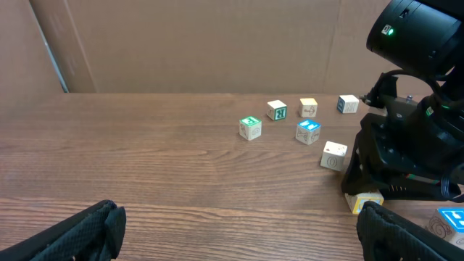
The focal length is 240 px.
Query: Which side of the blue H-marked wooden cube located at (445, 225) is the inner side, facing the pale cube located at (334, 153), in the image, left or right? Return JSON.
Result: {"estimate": "left"}
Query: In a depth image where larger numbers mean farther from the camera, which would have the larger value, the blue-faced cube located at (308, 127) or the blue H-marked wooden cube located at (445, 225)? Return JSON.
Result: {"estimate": "the blue-faced cube"}
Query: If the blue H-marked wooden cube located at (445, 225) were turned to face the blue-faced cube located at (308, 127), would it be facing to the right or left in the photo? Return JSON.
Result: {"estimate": "left"}
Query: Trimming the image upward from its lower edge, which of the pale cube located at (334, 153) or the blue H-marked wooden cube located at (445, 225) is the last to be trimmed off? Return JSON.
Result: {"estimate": "the pale cube"}
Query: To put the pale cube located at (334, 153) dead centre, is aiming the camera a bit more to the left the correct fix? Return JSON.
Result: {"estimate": "no"}
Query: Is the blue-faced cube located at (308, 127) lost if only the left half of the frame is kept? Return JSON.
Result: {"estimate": "yes"}
